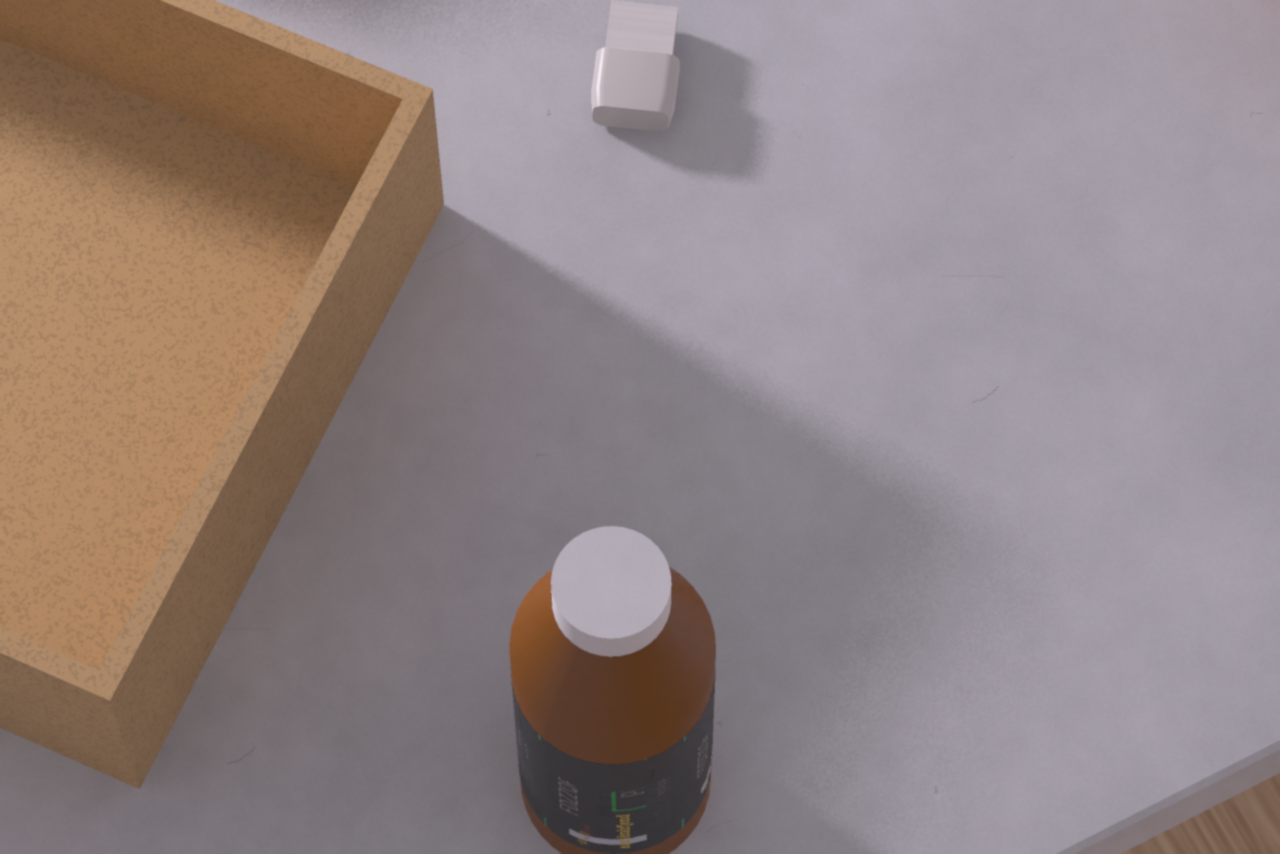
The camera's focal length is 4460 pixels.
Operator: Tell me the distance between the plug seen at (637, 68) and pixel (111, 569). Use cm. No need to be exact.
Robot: approx. 22 centimetres
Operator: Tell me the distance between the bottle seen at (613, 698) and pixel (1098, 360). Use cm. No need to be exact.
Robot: approx. 24 centimetres
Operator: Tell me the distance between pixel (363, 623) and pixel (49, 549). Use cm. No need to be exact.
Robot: approx. 9 centimetres
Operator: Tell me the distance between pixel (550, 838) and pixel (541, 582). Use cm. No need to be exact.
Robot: approx. 11 centimetres
